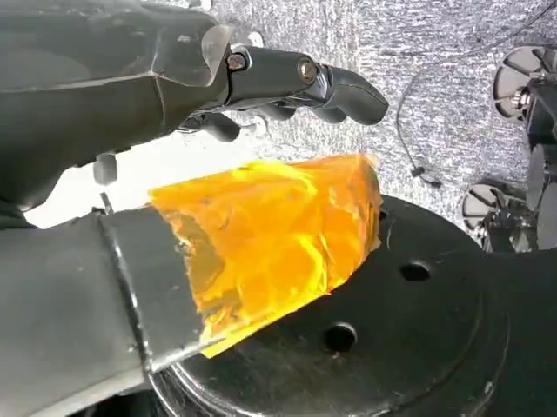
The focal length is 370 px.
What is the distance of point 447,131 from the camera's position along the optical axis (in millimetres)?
639

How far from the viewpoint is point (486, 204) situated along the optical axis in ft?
2.055

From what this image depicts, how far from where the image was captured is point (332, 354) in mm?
94

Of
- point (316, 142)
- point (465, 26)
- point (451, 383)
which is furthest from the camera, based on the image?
point (316, 142)

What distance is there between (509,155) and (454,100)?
12.5cm

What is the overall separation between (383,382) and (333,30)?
0.756m

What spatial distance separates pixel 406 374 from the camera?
0.090 metres

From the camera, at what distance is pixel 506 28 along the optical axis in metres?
0.514

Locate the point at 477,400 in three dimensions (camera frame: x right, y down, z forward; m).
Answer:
(0.048, 0.047, 0.088)

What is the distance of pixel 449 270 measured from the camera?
114 mm

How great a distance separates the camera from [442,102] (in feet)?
2.049

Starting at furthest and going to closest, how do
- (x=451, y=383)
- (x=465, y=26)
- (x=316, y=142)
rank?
(x=316, y=142), (x=465, y=26), (x=451, y=383)

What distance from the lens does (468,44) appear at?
0.558 metres

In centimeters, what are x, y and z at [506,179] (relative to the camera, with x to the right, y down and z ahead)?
(37.4, -4.8, 60.1)

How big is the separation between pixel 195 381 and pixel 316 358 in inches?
1.28

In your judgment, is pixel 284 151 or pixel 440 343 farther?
pixel 284 151

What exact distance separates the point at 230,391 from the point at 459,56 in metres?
0.634

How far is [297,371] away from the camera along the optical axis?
92mm

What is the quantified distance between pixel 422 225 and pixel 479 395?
60mm

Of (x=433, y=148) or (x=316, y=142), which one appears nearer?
(x=433, y=148)

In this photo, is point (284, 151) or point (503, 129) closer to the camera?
point (503, 129)

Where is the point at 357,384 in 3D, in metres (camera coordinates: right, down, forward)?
(0.019, 0.042, 0.088)

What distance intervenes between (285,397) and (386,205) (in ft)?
0.281
